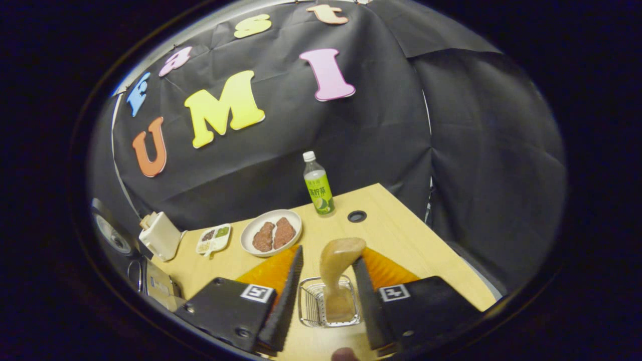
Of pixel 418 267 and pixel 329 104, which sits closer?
pixel 418 267

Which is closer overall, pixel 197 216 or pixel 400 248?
pixel 400 248

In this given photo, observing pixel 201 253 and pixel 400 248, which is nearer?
pixel 400 248

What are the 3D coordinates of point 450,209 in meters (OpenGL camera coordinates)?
(0.686, -0.157, -0.661)

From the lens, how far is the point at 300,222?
43.3 centimetres

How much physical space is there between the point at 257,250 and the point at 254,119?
526 millimetres

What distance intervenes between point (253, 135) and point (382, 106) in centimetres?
55.3

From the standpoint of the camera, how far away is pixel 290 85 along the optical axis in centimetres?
50.7

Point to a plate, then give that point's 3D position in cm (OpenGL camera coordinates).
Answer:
(272,232), at (-15.6, -16.7, -45.0)

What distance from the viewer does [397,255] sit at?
276 millimetres

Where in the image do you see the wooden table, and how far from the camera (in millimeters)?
(400, 235), 326 millimeters

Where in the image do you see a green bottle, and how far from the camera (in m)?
(317,184), 0.421 m

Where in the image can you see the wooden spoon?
(337, 273)

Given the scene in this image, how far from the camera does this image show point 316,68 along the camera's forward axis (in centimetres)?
48.4

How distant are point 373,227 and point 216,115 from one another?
73.0 cm

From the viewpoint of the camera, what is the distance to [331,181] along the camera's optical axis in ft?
2.250

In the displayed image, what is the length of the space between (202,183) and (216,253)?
0.360 metres

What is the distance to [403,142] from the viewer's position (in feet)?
2.171

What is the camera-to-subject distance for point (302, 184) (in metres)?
0.662

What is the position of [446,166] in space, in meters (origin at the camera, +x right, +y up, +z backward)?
(0.603, 0.099, -0.619)

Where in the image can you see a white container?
(160, 235)

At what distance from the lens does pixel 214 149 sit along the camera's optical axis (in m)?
0.537

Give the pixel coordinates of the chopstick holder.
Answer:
(310, 306)
